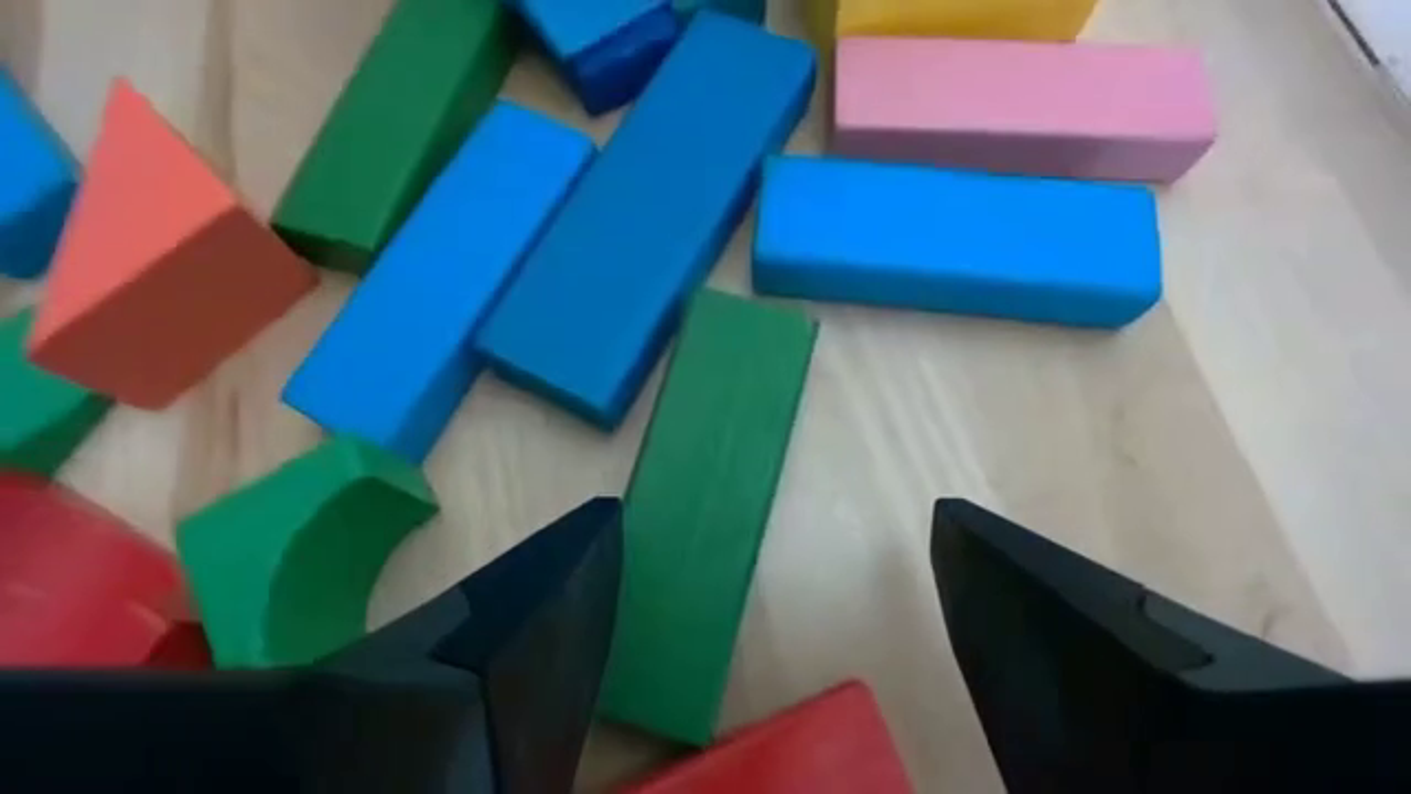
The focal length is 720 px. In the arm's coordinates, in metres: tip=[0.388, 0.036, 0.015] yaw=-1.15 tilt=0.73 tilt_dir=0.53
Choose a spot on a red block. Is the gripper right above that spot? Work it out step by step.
Red block: pixel (761, 753)
Going straight down, the gripper lands at: (782, 548)
Error right in the picture ≈ -0.004 m
Error up in the picture ≈ -0.034 m
Picture right, in the arm's axes = (cos(yaw), sin(yaw)) = (cos(-1.15), sin(-1.15)) = (0.408, -0.913)
Picture up, in the arm's axes = (-sin(yaw), cos(yaw)) = (0.913, 0.408)
Move = error right × picture right + error up × picture up = -0.004 × (0.408, -0.913) + (-0.034) × (0.913, 0.408) = (-0.033, -0.010) m
Target = tip + move = (0.388, 0.036) + (-0.033, -0.010) = (0.355, 0.026) m
Distance to move = √((-0.033)² + (-0.010)²) = 0.034 m
Lined up (within 0.02 m)? 0.034 ≥ 0.02, so no
